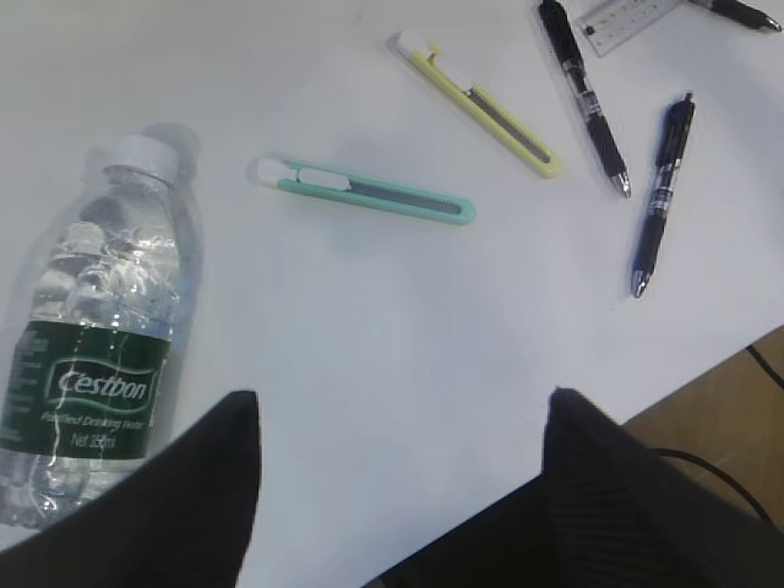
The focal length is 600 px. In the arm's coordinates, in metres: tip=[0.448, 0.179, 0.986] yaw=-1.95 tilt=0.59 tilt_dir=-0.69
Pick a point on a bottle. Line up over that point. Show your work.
Bottle: at (96, 337)
Going straight down, the gripper lands at: (319, 405)
Offset right in the picture ≈ -0.099 m
Offset up in the picture ≈ 0.030 m
Picture right, in the arm's axes = (cos(yaw), sin(yaw)) = (cos(-1.95), sin(-1.95)) = (-0.370, -0.929)
Picture up, in the arm's axes = (-sin(yaw), cos(yaw)) = (0.929, -0.370)
Move = offset right × picture right + offset up × picture up = -0.099 × (-0.370, -0.929) + 0.030 × (0.929, -0.370) = (0.065, 0.081) m
Target = tip + move = (0.448, 0.179) + (0.065, 0.081) = (0.513, 0.260) m
Length of the move = √(0.065² + 0.081²) = 0.104 m
Lined up before the move (within 0.02 m)? 0.104 ≥ 0.02, so no
